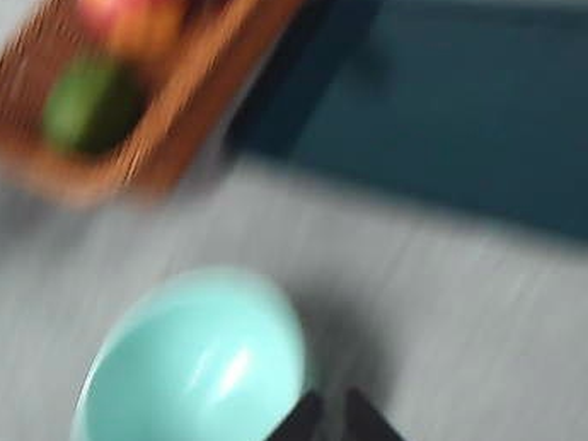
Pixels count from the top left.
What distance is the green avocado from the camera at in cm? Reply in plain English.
The green avocado sits 50.8 cm from the camera.

